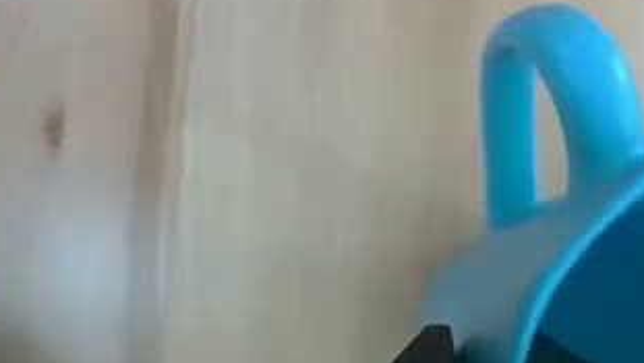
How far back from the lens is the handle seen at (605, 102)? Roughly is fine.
I'd say 0.10 metres.
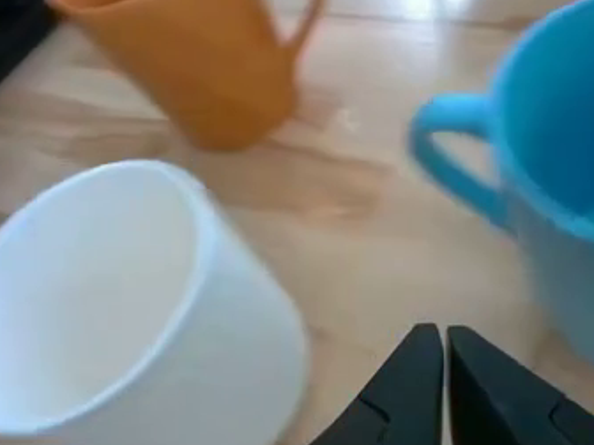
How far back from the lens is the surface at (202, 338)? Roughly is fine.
I'd say 0.16 metres.
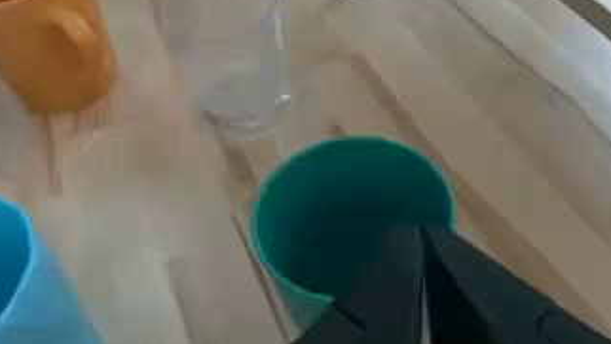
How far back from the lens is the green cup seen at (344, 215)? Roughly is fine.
I'd say 0.29 metres.
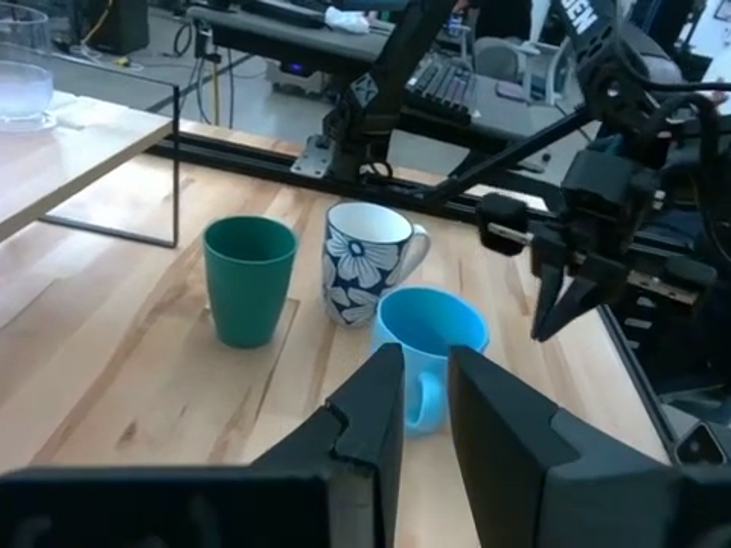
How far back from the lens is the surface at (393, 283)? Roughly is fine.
I'd say 0.49 metres.
